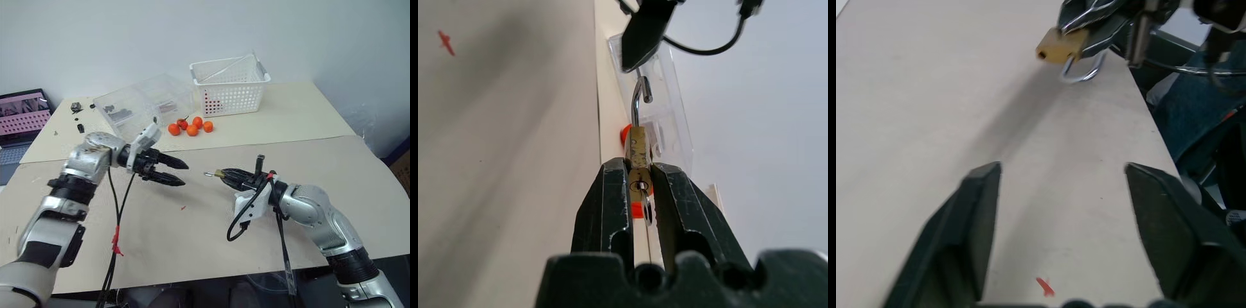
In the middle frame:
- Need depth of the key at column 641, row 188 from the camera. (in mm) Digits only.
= 99
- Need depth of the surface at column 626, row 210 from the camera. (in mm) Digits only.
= 65
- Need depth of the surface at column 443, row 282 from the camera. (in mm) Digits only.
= 131
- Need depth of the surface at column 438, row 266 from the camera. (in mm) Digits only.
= 131
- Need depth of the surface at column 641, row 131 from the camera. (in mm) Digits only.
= 116
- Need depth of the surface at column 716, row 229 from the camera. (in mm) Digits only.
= 63
